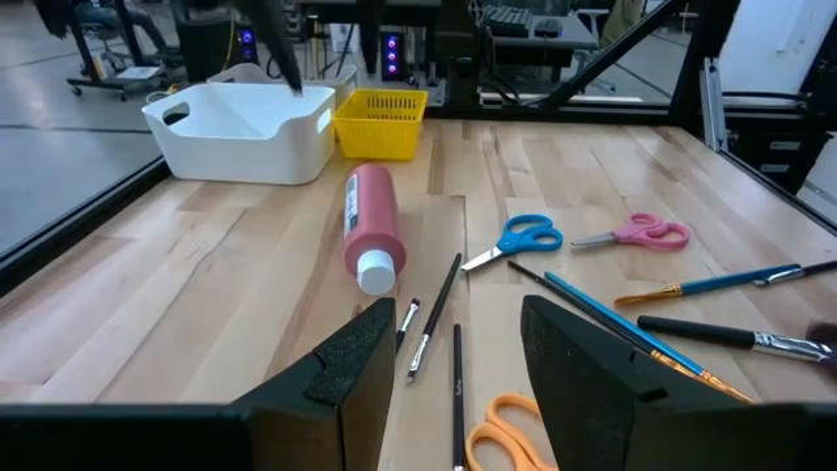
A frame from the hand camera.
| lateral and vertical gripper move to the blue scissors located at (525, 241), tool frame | Right by 8.4 cm and down by 8.0 cm. |
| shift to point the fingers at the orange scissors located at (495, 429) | Right by 3.0 cm and down by 12.3 cm. |
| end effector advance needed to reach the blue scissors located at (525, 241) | 27.2 cm. |
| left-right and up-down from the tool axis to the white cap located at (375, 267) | Left by 4.4 cm and down by 6.7 cm. |
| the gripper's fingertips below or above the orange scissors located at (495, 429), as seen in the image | Above. |
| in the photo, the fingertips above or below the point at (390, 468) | Above. |
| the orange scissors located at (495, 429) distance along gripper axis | 8.7 cm. |
